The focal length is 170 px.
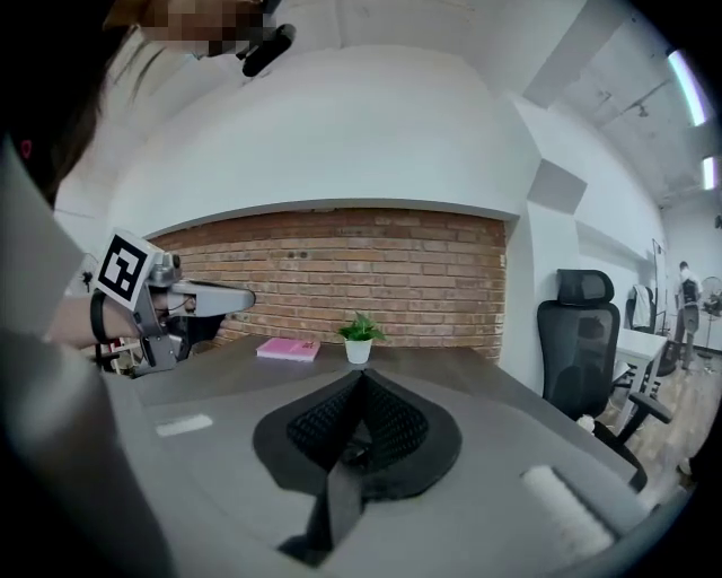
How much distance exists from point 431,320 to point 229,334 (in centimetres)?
114.0

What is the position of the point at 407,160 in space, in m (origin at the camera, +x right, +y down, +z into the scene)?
(0.197, -0.547, 0.634)

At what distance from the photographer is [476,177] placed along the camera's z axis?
612mm

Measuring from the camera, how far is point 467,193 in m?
0.62

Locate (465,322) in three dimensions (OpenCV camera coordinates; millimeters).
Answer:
(502, 181, 749)

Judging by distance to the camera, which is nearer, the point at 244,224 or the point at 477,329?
the point at 477,329

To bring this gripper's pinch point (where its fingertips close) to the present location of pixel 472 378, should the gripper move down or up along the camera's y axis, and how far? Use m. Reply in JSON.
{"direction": "down", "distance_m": 0.256}

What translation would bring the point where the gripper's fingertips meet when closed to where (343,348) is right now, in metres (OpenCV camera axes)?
(-0.083, 0.237, 0.646)

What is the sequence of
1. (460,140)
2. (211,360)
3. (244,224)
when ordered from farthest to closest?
(244,224) > (460,140) > (211,360)

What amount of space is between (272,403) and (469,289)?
89.3 cm

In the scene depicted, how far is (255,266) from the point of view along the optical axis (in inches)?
32.94

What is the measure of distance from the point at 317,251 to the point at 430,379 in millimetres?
724

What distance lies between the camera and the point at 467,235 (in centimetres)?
75.0

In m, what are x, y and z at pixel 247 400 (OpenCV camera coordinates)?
(-0.294, 0.293, 0.334)

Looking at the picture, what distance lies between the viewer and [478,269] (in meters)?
0.74

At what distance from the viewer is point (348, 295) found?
0.80m

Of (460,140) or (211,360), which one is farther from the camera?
(460,140)

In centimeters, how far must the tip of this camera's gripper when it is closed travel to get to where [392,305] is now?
69.0

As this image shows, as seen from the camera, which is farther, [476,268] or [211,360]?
[476,268]

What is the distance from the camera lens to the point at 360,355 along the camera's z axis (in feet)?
1.98

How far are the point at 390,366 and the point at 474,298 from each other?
52.7cm

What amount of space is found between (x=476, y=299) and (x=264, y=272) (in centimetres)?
110.0

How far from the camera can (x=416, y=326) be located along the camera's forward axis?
769 mm

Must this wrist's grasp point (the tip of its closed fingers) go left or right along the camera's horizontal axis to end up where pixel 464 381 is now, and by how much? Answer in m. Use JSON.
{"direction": "right", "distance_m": 0.332}

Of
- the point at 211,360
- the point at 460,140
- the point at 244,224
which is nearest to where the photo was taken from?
the point at 211,360

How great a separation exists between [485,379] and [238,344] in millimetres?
1010

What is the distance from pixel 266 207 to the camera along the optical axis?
719 millimetres
